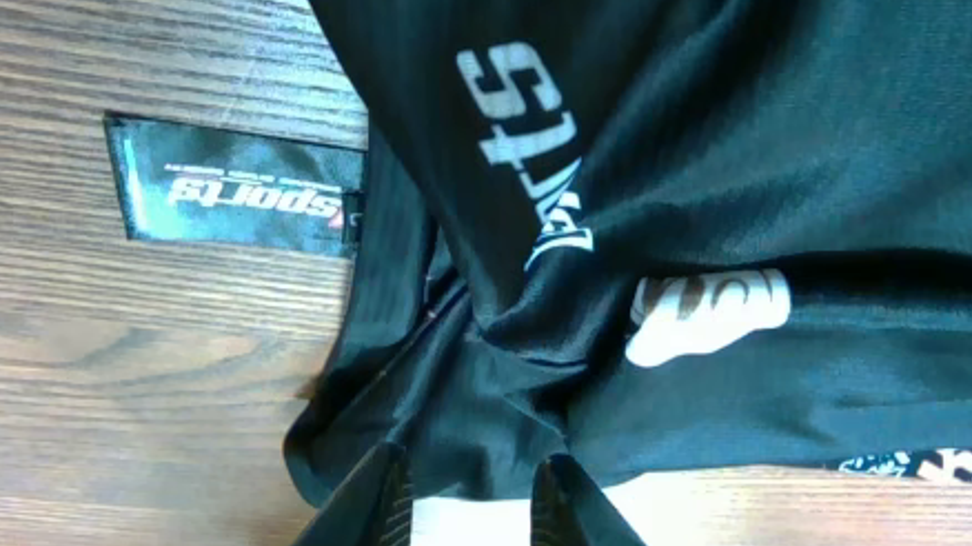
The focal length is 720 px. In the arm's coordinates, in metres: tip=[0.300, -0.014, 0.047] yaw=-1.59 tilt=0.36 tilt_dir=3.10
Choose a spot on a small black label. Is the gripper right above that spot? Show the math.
Small black label: at (236, 176)
Where the gripper would land: (474, 292)
Error right in the picture ≈ -0.045 m
Error up in the picture ≈ 0.001 m
Picture right, in the arm's axes = (cos(yaw), sin(yaw)) = (cos(-1.59), sin(-1.59)) = (-0.019, -1.000)
Picture up, in the arm's axes = (-sin(yaw), cos(yaw)) = (1.000, -0.019)
Move = error right × picture right + error up × picture up = -0.045 × (-0.019, -1.000) + 0.001 × (1.000, -0.019) = (0.002, 0.045) m
Goal = tip + move = (0.300, -0.014) + (0.002, 0.045) = (0.302, 0.031) m
Distance to move = √(0.002² + 0.045²) = 0.045 m
Lined up (within 0.02 m)? 0.045 ≥ 0.02, so no
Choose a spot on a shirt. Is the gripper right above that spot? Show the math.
Shirt: at (764, 92)
Where the gripper would land: (474, 292)
Error right in the picture ≈ 0.035 m
Error up in the picture ≈ 0.040 m
Picture right, in the arm's axes = (cos(yaw), sin(yaw)) = (cos(-1.59), sin(-1.59)) = (-0.019, -1.000)
Picture up, in the arm's axes = (-sin(yaw), cos(yaw)) = (1.000, -0.019)
Move = error right × picture right + error up × picture up = 0.035 × (-0.019, -1.000) + 0.040 × (1.000, -0.019) = (0.039, -0.036) m
Goal = tip + move = (0.300, -0.014) + (0.039, -0.036) = (0.339, -0.050) m
Distance to move = √(0.039² + (-0.036)²) = 0.053 m
Lined up (within 0.02 m)? 0.053 ≥ 0.02, so no
